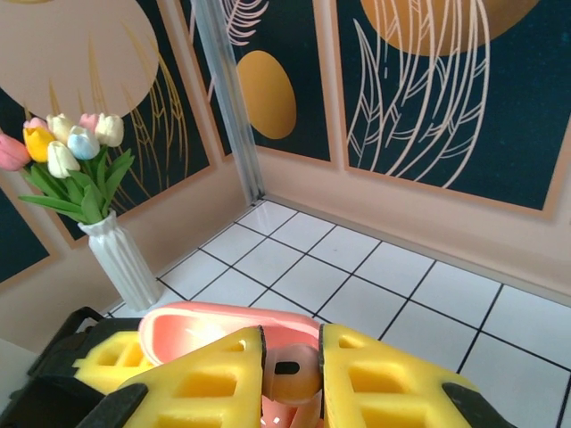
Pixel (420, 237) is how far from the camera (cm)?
Roughly 62.6 centimeters
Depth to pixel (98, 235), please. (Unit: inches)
Roughly 20.3 inches
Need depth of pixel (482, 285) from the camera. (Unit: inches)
Roughly 20.5 inches
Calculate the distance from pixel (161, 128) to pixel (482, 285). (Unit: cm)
Roughly 61.9 centimeters
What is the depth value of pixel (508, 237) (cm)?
Roughly 51.6 centimeters
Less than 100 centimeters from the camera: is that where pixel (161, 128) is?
Yes
